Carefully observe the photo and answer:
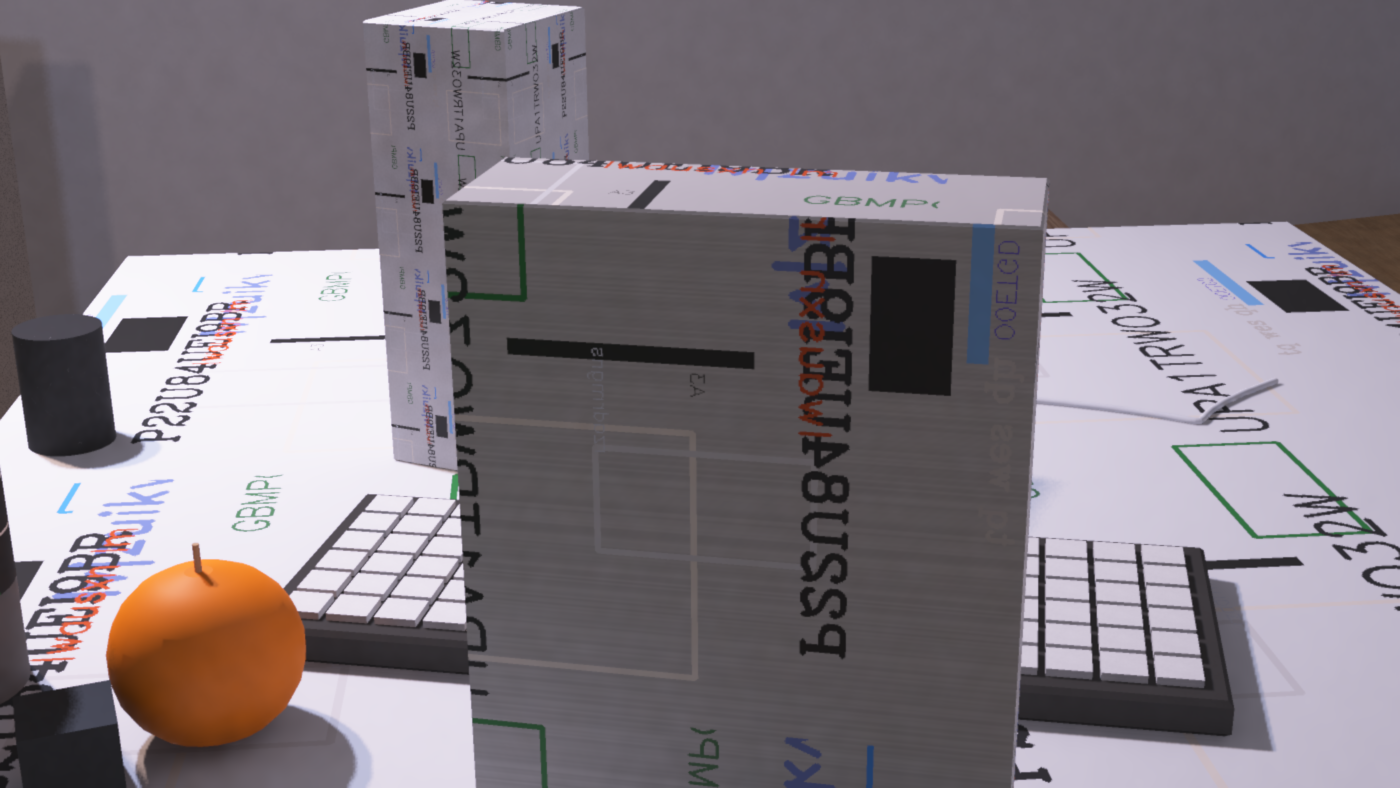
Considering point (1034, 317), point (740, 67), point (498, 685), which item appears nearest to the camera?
point (1034, 317)

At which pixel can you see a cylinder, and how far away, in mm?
(64,384), 869 mm

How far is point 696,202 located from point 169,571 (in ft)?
0.813

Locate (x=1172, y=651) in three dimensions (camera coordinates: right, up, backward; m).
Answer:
(0.169, -0.092, -0.650)

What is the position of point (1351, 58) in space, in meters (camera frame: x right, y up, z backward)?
(1.679, 0.865, -4.696)

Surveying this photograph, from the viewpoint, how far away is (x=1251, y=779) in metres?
0.602

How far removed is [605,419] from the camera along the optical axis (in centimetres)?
50.6

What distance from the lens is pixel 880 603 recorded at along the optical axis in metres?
0.508

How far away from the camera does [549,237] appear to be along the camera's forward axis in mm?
492

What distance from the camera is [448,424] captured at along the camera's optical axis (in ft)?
2.794

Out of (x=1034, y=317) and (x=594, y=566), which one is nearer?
(x=1034, y=317)

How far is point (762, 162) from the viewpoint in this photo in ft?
13.942

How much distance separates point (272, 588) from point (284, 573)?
136 millimetres

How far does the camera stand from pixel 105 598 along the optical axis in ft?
2.412

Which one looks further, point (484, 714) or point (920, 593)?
point (484, 714)

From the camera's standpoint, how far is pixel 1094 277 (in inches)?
45.45

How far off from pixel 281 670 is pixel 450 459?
0.836 feet

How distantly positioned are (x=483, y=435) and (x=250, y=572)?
15.0 cm
